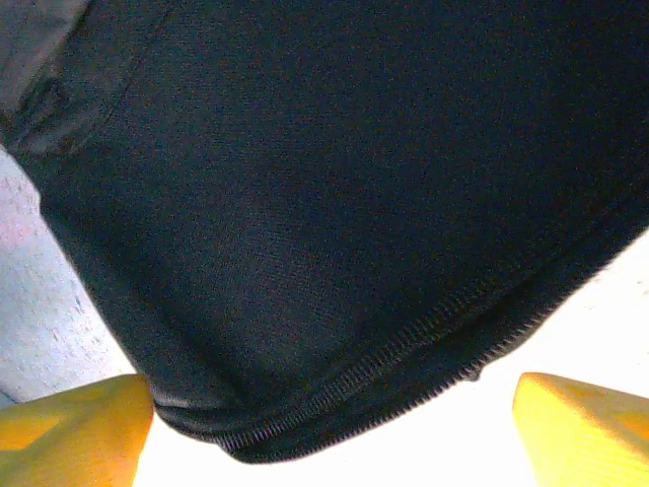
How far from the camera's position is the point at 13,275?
281mm

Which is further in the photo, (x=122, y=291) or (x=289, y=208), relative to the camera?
(x=122, y=291)

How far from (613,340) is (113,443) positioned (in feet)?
0.538

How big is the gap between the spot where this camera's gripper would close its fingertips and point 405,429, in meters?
0.110

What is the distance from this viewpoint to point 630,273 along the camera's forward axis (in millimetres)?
140

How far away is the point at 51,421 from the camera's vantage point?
0.229 feet

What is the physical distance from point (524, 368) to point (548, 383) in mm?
87

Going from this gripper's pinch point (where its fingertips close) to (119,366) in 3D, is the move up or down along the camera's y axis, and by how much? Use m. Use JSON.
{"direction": "down", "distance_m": 0.042}

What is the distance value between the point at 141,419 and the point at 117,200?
110 millimetres

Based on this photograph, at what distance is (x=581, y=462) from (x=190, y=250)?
13.3 cm

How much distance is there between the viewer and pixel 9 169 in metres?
0.263

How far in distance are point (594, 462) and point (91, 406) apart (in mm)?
91

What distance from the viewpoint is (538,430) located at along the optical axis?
0.275 ft

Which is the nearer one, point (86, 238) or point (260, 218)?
point (260, 218)

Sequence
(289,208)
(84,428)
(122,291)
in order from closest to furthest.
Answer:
1. (84,428)
2. (289,208)
3. (122,291)

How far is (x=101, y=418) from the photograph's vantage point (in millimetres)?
76

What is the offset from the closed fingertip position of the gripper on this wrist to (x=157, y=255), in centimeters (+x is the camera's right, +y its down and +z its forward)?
(-6.9, -3.2, 6.5)

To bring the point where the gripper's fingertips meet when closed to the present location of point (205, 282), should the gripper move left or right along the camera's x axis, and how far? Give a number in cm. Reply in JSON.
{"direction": "left", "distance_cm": 4.6}

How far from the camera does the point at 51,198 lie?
7.24 inches

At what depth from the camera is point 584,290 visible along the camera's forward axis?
14.7cm

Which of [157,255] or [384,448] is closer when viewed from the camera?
[157,255]

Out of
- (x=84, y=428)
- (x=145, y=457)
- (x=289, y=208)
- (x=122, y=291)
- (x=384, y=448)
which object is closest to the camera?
(x=84, y=428)

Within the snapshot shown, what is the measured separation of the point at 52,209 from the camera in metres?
0.181

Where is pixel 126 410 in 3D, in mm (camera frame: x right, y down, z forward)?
(-43, 35, 84)

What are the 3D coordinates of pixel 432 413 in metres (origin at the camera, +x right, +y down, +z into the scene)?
(0.048, 0.075, 0.178)

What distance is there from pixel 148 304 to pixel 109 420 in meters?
0.081

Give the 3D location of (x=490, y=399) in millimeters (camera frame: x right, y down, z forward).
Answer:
(69, 64, 167)
